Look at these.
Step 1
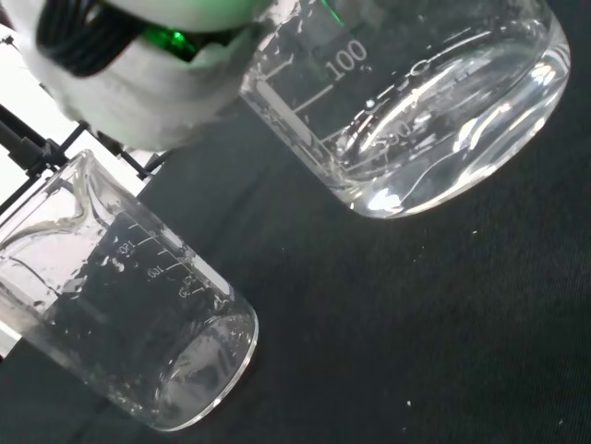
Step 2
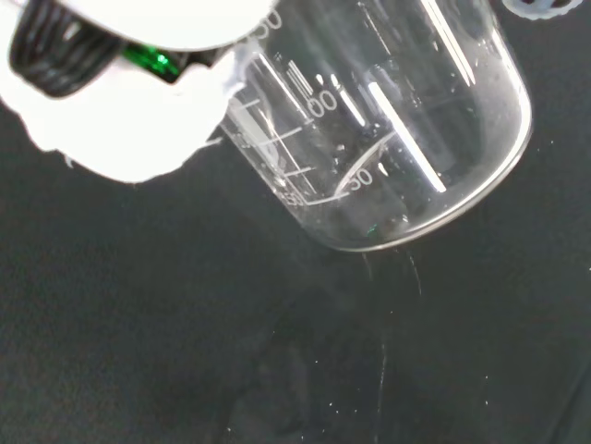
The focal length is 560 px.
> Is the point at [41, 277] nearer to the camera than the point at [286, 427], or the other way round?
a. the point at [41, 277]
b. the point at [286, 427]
a
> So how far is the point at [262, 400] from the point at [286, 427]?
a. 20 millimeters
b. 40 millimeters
a
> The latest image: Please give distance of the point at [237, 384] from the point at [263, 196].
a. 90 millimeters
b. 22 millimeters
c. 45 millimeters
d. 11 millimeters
a
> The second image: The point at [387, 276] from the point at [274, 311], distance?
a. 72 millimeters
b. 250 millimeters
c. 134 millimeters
a
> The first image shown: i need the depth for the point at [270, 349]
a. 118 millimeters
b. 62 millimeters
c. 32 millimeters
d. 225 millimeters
d
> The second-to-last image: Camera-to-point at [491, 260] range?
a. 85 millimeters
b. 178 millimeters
b
